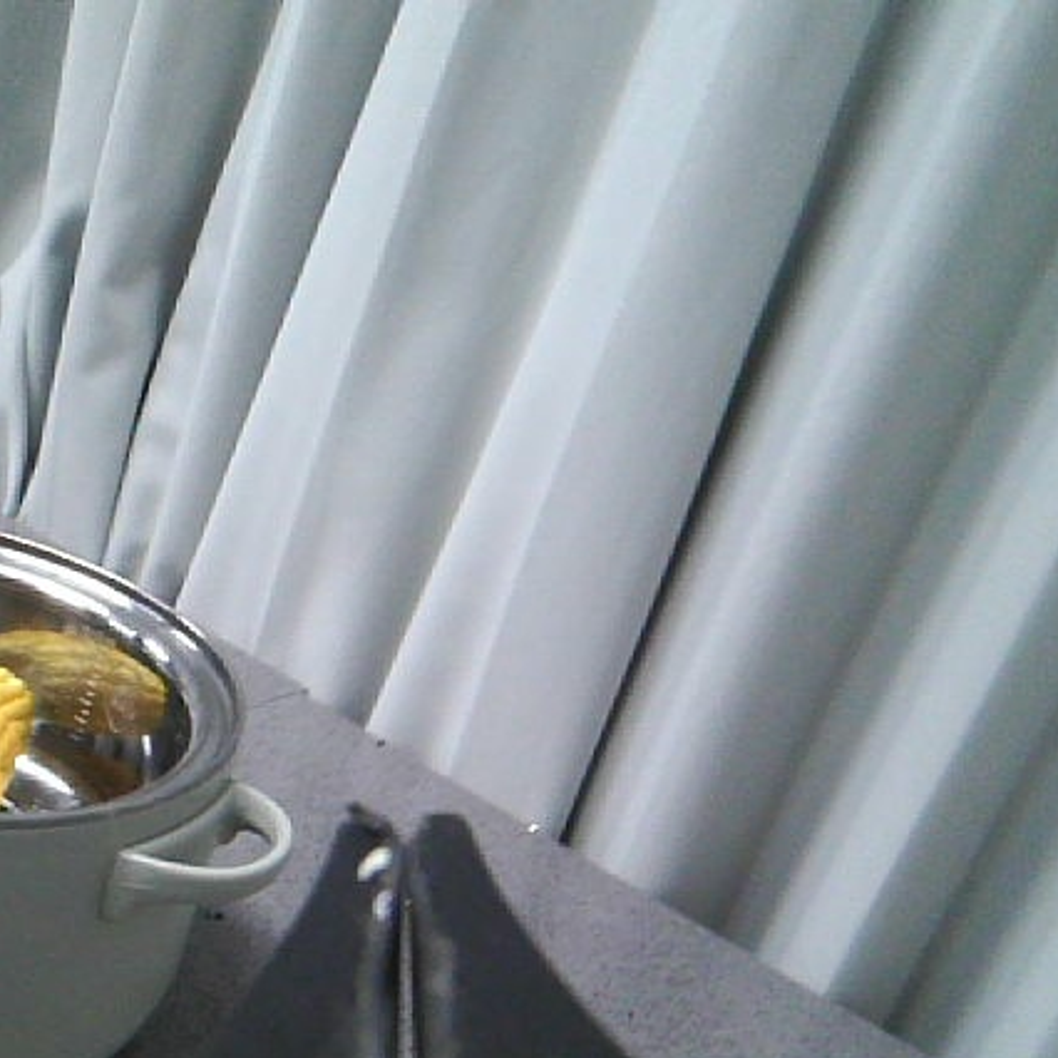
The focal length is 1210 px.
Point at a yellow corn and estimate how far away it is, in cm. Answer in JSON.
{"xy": [90, 684], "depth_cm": 53.4}
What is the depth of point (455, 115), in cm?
73.3
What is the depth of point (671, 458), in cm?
70.5
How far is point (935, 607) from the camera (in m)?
0.678
